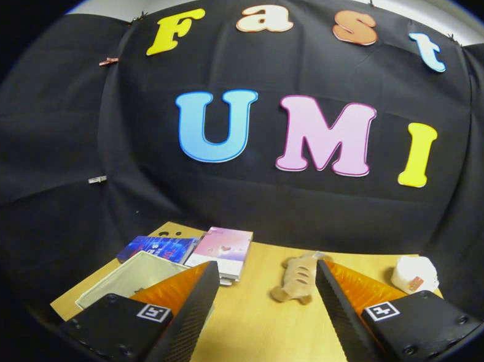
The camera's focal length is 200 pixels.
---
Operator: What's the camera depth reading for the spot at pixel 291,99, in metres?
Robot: 0.667
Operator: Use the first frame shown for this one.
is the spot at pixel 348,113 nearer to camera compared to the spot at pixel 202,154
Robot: Yes
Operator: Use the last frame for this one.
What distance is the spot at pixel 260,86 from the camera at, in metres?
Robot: 0.685
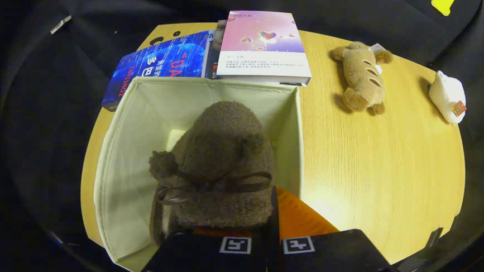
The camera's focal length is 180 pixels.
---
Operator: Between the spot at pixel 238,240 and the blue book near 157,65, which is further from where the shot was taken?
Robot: blue book near 157,65
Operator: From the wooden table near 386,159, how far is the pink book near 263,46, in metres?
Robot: 0.386
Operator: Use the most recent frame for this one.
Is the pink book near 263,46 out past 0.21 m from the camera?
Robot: Yes
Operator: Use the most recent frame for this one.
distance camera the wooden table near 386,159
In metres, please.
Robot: 0.314
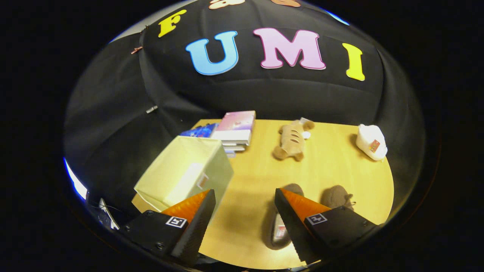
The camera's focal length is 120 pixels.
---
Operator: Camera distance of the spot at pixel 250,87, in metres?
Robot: 0.663
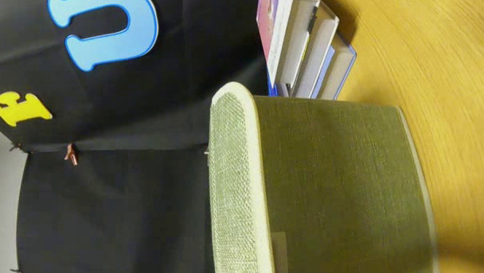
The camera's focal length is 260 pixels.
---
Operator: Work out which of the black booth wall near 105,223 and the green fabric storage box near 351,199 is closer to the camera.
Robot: green fabric storage box
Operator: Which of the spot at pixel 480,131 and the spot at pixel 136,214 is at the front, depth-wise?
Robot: spot at pixel 480,131
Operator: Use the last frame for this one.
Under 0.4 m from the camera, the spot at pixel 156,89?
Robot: No
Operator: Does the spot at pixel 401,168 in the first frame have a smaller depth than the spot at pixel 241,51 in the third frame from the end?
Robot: No
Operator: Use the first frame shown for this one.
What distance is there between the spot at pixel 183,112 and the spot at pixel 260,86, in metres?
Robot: 0.342
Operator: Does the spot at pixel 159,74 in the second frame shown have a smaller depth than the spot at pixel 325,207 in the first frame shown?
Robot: Yes
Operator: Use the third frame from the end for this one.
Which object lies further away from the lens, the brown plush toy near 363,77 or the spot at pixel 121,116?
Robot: brown plush toy near 363,77
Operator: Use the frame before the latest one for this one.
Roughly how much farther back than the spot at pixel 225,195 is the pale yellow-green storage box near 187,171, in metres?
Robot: 0.102
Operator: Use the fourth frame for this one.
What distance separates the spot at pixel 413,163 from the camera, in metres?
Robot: 0.194
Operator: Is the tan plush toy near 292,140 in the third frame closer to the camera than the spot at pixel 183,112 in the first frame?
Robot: Yes
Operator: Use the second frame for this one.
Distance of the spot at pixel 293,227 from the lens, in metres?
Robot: 0.086
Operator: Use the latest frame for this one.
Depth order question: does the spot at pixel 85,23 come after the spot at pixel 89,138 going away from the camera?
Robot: No
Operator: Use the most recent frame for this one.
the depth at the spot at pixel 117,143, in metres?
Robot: 1.149
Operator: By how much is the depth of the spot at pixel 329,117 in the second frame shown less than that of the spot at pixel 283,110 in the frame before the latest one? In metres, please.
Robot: 0.353
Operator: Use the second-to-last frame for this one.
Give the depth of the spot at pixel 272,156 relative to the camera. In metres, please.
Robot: 0.486
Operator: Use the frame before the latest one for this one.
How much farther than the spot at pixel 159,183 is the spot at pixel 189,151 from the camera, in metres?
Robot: 0.111
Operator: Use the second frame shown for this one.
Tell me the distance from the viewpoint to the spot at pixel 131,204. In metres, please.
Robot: 0.191
